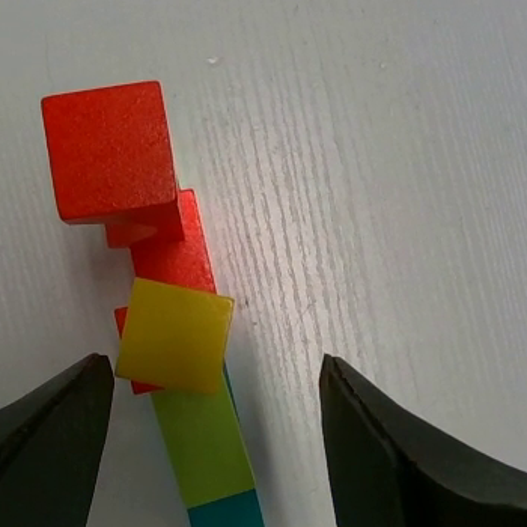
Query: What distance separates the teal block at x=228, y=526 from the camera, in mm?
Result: The camera is 205 mm from the teal block at x=228, y=526.
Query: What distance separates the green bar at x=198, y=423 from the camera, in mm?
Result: The camera is 191 mm from the green bar at x=198, y=423.
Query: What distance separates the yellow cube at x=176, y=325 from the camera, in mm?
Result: The camera is 143 mm from the yellow cube at x=176, y=325.
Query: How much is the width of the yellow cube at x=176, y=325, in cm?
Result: About 2.5 cm across.
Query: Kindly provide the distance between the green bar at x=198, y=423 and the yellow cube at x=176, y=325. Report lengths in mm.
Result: Roughly 58 mm in a straight line.
